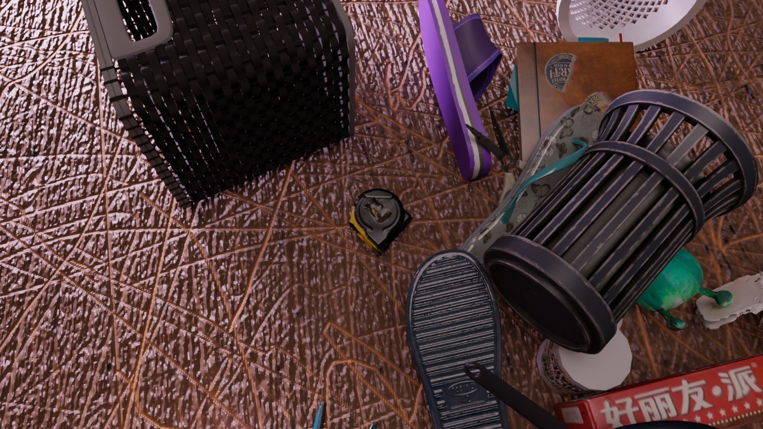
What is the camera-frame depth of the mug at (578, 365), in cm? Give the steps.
Opposite edges: (538, 369), (632, 356)
Physical span across the line of sight ≈ 10.6 cm
Apparent span = √((632 - 538)² + (369 - 356)²) = 95 px
Focal length ≈ 550 px
Distance = focal length × physical span / apparent span = 550 × 10.6 / 95 = 61.4 cm
